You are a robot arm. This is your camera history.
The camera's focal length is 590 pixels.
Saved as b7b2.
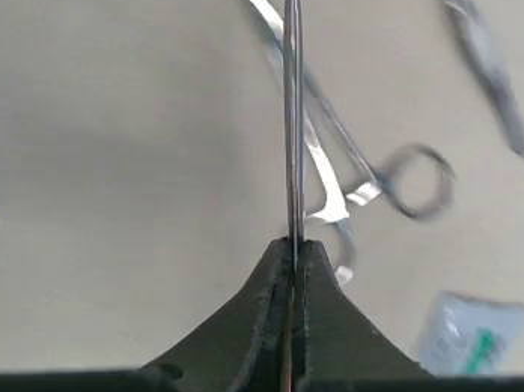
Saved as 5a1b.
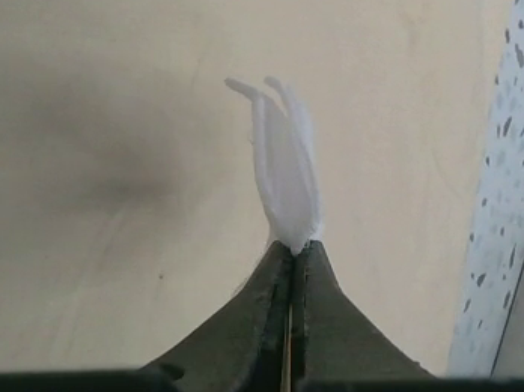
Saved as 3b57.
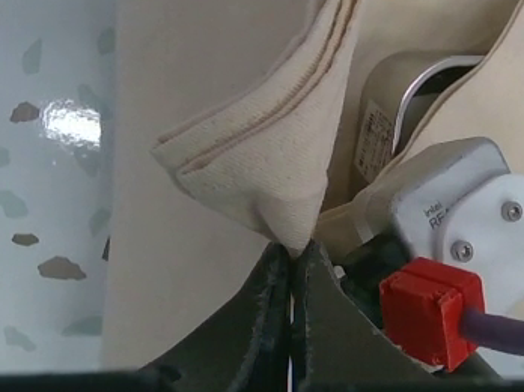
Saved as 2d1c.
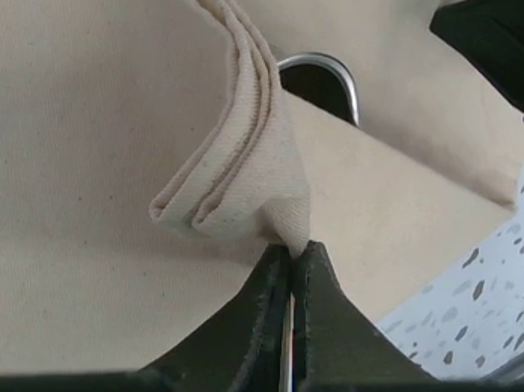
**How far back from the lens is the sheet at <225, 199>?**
about 0.136 meters

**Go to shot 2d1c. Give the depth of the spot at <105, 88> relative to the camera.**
about 0.198 meters

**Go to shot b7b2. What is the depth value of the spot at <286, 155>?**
about 0.184 meters

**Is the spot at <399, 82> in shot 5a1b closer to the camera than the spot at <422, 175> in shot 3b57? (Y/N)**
N

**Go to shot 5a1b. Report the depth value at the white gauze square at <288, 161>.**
about 0.140 meters

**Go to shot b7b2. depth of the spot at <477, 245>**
about 0.221 meters

